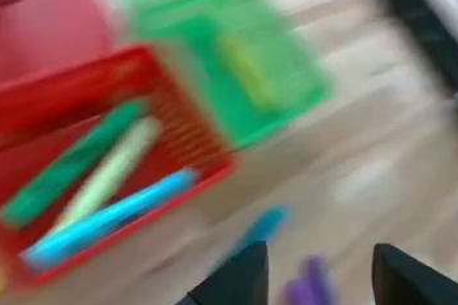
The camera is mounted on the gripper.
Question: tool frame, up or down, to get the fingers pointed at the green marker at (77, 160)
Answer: down

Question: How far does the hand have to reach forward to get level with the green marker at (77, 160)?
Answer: 17.9 cm

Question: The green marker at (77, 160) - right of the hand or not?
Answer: no

